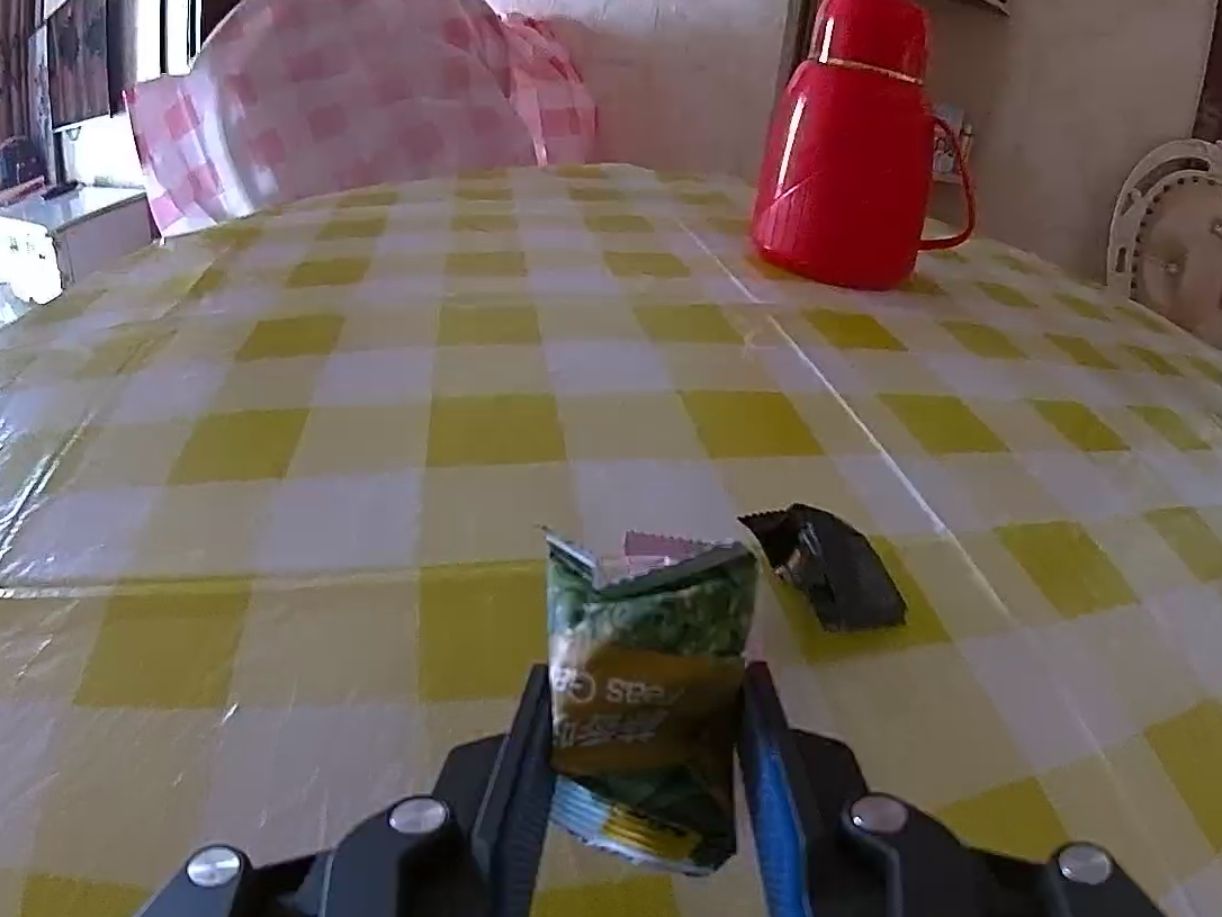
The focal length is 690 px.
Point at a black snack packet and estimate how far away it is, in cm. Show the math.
Pixel: (828, 568)
Edge pixels: (781, 509), (884, 629)
Apparent size = √((884 − 781)² + (629 − 509)²) = 158 px
Actual size ≈ 5.2 cm
Depth = focal length × actual size / apparent size = 690 × 5.2 / 158 = 22.7 cm
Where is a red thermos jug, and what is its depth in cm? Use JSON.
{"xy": [841, 147], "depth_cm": 44.0}
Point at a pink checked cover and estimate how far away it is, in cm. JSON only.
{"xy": [362, 90], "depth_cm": 82.5}
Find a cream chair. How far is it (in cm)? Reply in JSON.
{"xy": [1206, 224], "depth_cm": 86.5}
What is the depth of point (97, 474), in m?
0.230
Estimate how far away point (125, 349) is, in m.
0.320
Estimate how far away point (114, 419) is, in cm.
26.3
